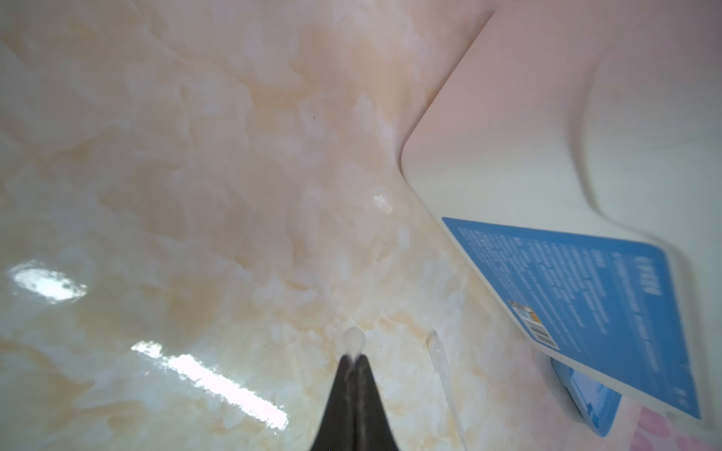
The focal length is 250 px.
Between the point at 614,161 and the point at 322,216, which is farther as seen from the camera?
the point at 322,216

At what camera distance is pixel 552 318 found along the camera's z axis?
0.184 m

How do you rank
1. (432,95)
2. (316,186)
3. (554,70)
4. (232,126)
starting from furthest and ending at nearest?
(432,95)
(316,186)
(232,126)
(554,70)

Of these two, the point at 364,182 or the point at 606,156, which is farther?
the point at 364,182

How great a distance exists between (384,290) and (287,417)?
9.3 cm

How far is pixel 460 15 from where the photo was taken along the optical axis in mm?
189

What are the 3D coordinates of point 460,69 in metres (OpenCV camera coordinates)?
(0.075, -0.100, 0.174)

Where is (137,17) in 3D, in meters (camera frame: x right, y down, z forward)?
(-0.089, -0.081, 0.105)

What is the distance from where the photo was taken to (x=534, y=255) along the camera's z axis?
0.450ft

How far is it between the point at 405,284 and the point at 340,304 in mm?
54

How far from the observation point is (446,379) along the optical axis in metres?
0.219

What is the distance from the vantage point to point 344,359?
0.299ft

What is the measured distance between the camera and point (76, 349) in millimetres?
103

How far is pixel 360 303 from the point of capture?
6.69 inches

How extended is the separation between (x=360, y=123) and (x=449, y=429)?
255 millimetres

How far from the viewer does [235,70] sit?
0.124m

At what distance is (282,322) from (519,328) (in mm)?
242
